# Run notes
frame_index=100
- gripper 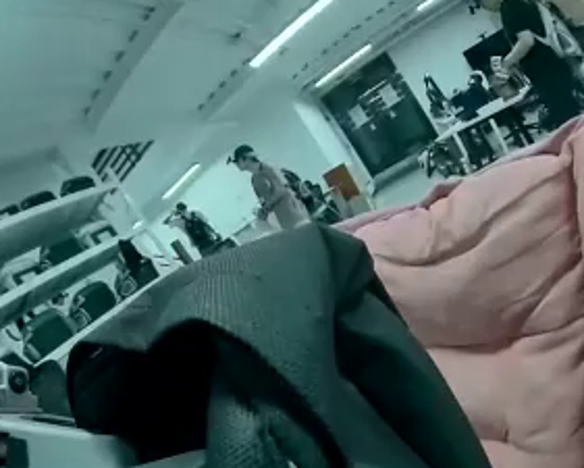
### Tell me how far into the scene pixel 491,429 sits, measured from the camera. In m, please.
0.37 metres

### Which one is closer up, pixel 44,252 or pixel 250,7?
pixel 44,252

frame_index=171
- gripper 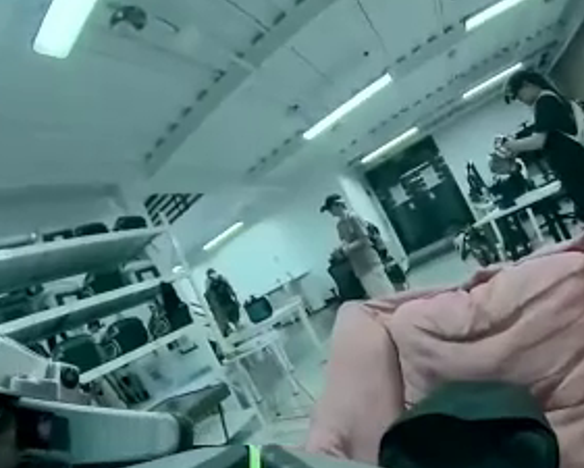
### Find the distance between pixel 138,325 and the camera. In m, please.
2.08 metres

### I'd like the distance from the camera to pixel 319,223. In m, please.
5.21 metres

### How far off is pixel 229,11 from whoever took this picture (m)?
2.23 metres

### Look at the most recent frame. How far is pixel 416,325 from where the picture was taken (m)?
0.56 metres

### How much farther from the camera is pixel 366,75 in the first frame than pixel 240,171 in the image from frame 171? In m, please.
0.80 metres

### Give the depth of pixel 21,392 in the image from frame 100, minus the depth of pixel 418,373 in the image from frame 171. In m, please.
-0.37 metres

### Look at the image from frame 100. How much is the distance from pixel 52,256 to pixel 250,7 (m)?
3.17 metres

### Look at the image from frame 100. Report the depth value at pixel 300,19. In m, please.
3.16 metres

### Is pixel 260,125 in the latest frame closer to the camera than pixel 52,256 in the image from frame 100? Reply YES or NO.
NO

